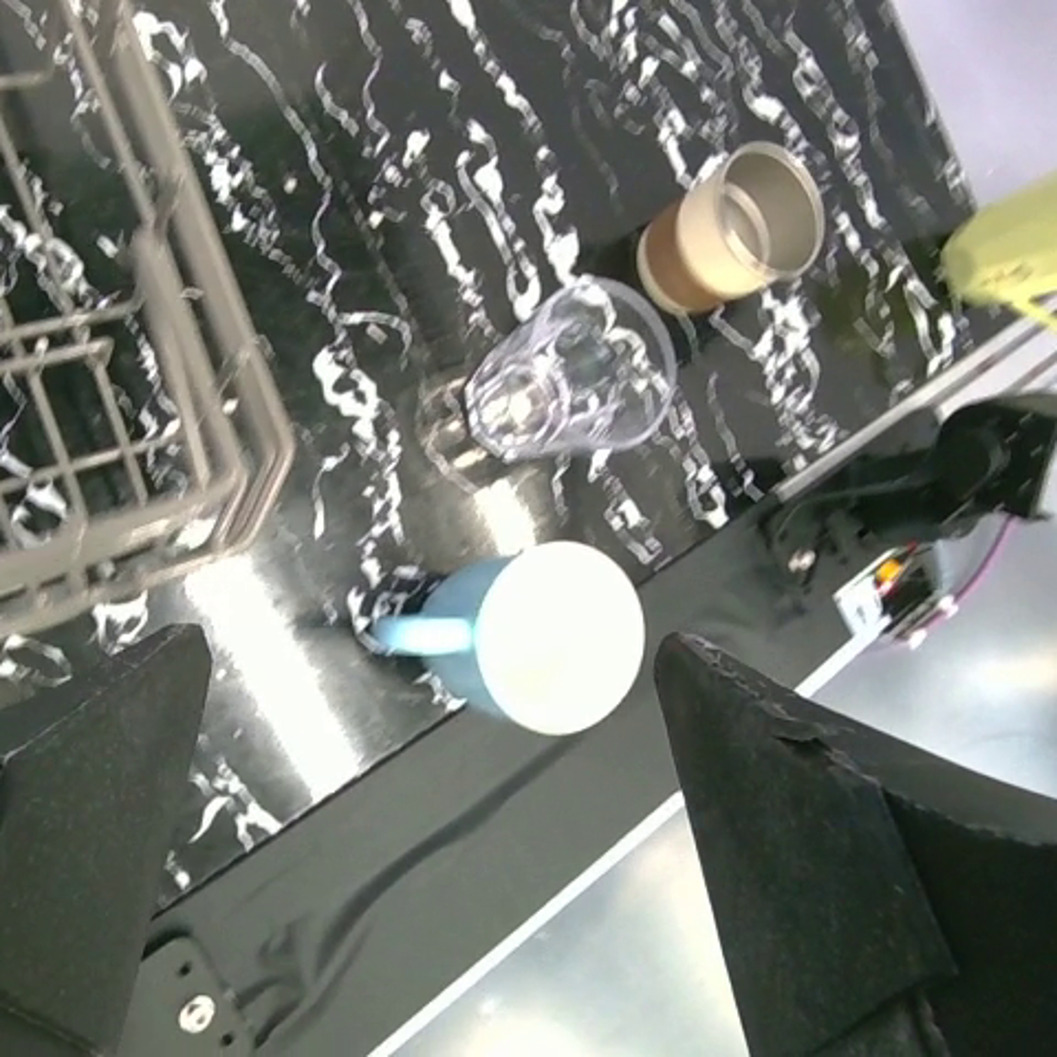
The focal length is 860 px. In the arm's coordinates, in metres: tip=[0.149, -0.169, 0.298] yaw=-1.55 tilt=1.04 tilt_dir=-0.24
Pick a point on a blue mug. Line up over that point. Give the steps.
Blue mug: at (536, 633)
Spot straight below the gripper: (191, 639)
Error right in the image ≈ 0.130 m
Error up in the image ≈ 0.005 m
Image right, in the arm's axes = (cos(yaw), sin(yaw)) = (cos(-1.55), sin(-1.55)) = (0.021, -1.000)
Image up, in the arm's axes = (-sin(yaw), cos(yaw)) = (1.000, 0.021)
Move = error right * image right + error up * image up = 0.130 * (0.021, -1.000) + 0.005 * (1.000, 0.021) = (0.008, -0.130) m
New position = tip + move = (0.149, -0.169) + (0.008, -0.130) = (0.157, -0.299) m
Distance to move = sqrt(0.008^2 + (-0.130)^2) = 0.130 m
Lined up already (within 0.02 m)? 0.130 >= 0.02, so no
